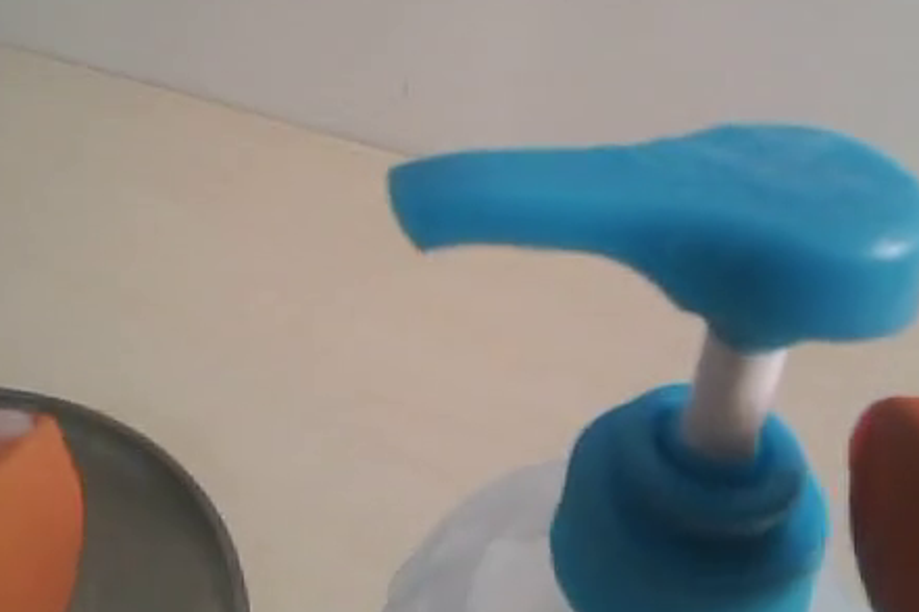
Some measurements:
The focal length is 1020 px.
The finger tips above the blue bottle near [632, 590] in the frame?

Yes

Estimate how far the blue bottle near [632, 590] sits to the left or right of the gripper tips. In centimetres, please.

Right 2 cm

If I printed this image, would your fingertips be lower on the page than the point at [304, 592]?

No

